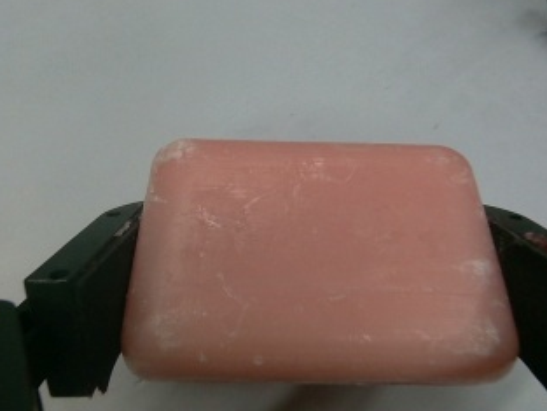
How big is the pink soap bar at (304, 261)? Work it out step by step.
Actual size ~ 7.3 cm
Edges: (135, 259), (496, 265)
Size in the image = sqrt((496 - 135)**2 + (265 - 259)**2) = 361 px
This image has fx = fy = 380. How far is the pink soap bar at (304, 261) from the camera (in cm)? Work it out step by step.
Distance from the camera = focal length * actual size / size in the image = 380 * 7.3 / 361 = 7.7 cm
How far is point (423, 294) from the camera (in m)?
0.07
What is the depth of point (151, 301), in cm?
7.1
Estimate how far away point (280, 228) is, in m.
0.08
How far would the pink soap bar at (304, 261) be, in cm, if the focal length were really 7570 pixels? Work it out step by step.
Distance from the camera = focal length * actual size / size in the image = 7570 * 7.3 / 361 = 153.1 cm
